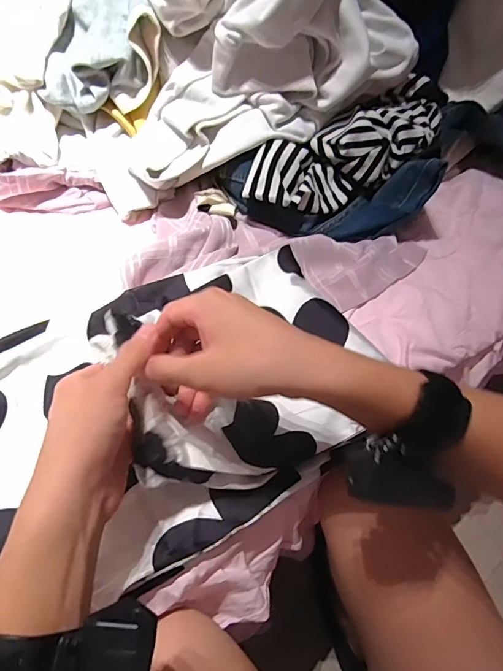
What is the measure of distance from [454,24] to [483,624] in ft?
2.692

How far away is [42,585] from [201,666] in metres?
0.157

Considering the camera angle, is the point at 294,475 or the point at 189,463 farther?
the point at 294,475

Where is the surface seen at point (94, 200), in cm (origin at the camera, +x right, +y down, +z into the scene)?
(-22.2, -19.0, 59.9)

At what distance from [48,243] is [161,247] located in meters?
0.178

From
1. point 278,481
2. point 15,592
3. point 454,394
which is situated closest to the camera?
point 15,592

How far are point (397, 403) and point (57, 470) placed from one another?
0.209 m

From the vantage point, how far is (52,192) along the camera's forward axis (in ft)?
1.933

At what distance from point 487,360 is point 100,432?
1.584 ft

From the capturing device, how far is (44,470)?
0.249 m

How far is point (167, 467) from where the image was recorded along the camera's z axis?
0.322m

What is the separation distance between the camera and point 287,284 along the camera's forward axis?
0.510 m

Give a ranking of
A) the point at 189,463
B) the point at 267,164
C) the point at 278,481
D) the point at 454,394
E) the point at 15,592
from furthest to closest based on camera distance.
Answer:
the point at 267,164
the point at 278,481
the point at 189,463
the point at 454,394
the point at 15,592

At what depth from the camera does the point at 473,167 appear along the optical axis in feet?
2.460

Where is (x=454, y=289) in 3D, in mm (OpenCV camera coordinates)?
(263, -59, 548)

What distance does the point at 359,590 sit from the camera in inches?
15.64

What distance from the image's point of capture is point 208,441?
13.45 inches

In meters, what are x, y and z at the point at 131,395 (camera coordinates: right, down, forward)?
(-0.093, 0.046, 0.328)

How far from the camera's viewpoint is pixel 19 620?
0.212 meters

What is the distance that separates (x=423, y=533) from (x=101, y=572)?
274 mm

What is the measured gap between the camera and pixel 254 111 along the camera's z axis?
0.582 m

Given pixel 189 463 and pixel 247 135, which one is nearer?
pixel 189 463

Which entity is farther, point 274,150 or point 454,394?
point 274,150
